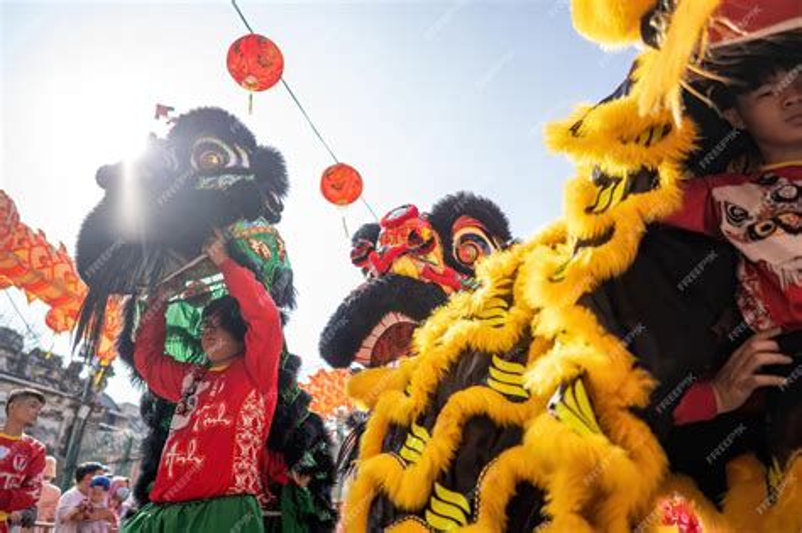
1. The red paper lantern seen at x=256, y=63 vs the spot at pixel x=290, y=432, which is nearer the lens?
It's the spot at pixel x=290, y=432.
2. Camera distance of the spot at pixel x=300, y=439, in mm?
About 3337 millimeters.
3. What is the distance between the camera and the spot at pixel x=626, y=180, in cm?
226 centimeters from the camera.
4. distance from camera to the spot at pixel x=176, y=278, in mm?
3225 millimeters or so.
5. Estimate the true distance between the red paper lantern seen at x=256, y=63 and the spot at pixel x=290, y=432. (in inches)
It's about 88 inches.
